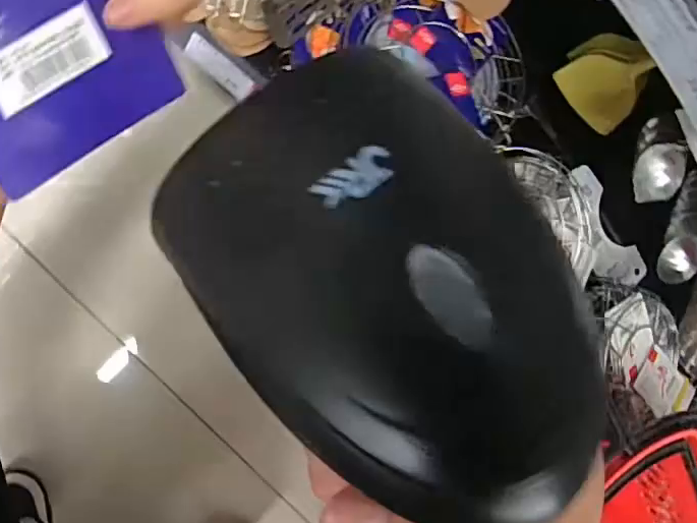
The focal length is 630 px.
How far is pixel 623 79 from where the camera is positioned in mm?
655

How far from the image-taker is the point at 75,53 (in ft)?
0.59

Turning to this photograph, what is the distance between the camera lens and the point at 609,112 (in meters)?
0.70

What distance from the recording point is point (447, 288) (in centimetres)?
10.1

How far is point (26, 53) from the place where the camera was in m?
0.17

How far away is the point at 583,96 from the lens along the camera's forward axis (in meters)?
0.70
